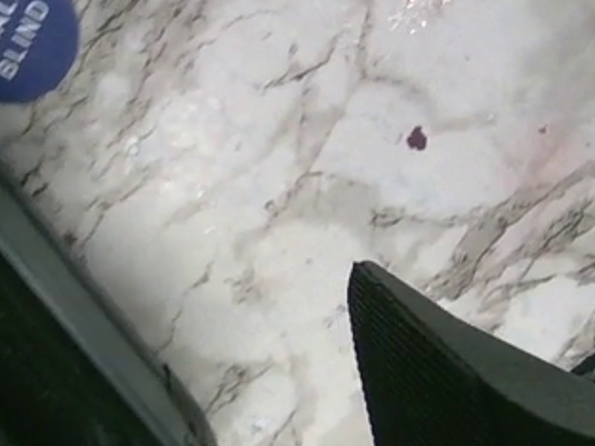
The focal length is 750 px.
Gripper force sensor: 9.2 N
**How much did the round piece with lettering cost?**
The photo can't tell me that.

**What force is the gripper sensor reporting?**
9.2 N

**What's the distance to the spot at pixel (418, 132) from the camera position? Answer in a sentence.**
The depth of the spot at pixel (418, 132) is 28.8 centimeters.

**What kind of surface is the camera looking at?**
It's a white surface with a grey, marble-like veined pattern.

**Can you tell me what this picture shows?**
It's a close-up of a white and grey marbled surface with dark gripper parts at the edges, part of a round blue piece with white lettering in a corner, and a small dark reddish spot.

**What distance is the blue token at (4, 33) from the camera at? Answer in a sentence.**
As far as I can tell, the blue token at (4, 33) is 23.3 centimeters from the camera.

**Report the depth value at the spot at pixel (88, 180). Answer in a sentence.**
Along the camera's viewing axis, the spot at pixel (88, 180) is 26.5 centimeters out.

